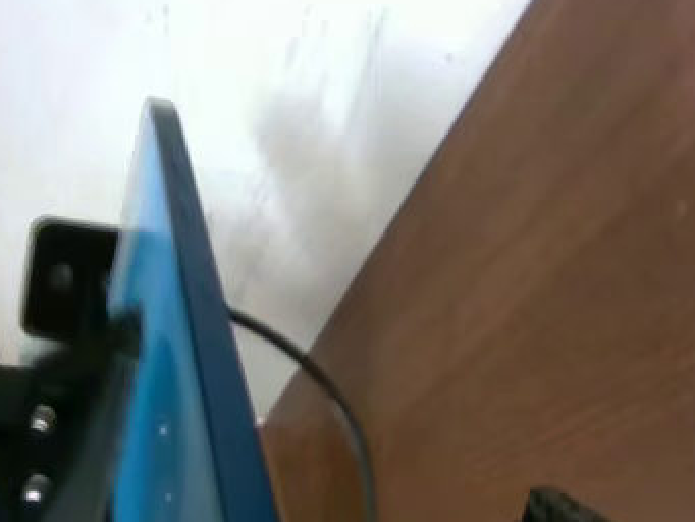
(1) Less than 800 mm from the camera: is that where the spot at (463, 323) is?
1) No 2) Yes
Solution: 2
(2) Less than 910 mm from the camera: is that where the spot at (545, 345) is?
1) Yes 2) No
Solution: 1
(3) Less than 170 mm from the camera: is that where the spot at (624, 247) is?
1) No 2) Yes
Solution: 1
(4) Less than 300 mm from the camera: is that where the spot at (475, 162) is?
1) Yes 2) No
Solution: 2
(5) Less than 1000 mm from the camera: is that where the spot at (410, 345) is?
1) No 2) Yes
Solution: 2
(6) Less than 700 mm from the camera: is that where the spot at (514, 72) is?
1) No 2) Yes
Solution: 2
